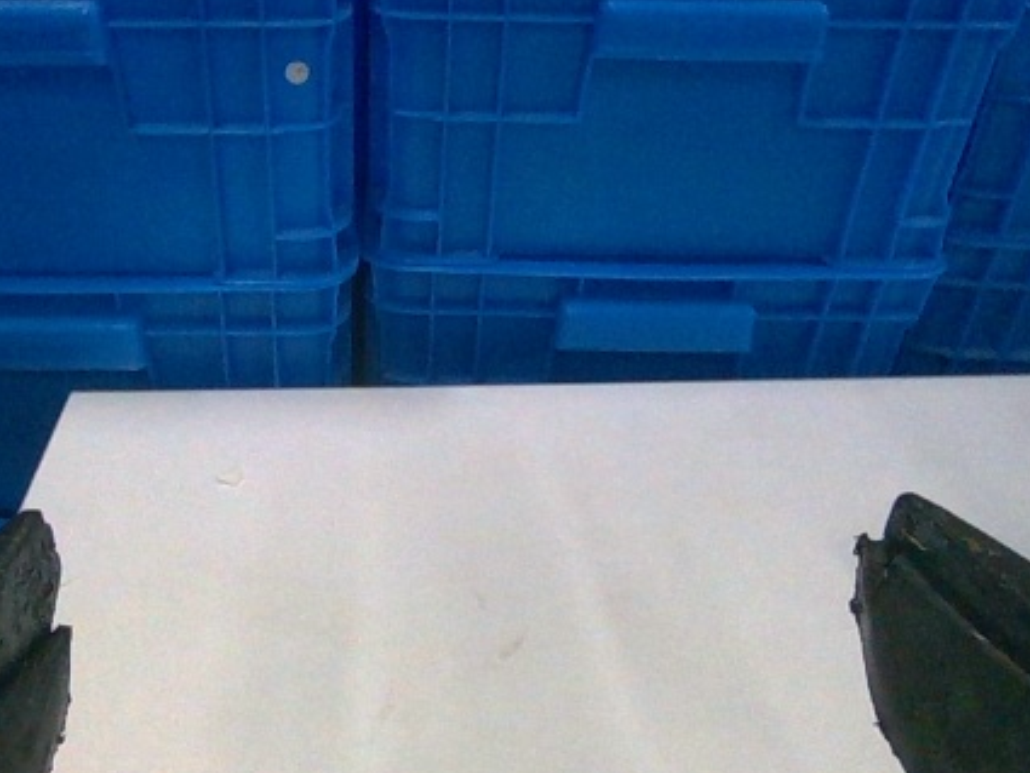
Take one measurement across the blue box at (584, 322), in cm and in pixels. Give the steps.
True size ≈ 30.0 cm
Opposite edges: (369, 322), (912, 324)
Size in pixels = √((912 − 369)² + (324 − 322)²) = 543 px
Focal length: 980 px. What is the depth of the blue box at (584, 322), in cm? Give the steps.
Depth = focal length × true size ÷ size in pixels = 980 × 30.0 ÷ 543 = 54.1 cm
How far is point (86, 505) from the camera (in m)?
0.430
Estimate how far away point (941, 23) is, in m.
0.451
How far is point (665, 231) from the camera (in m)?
0.509
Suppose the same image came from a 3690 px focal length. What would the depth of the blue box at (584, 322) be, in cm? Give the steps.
Depth = focal length × true size ÷ size in pixels = 3690 × 30.0 ÷ 543 = 203.9 cm
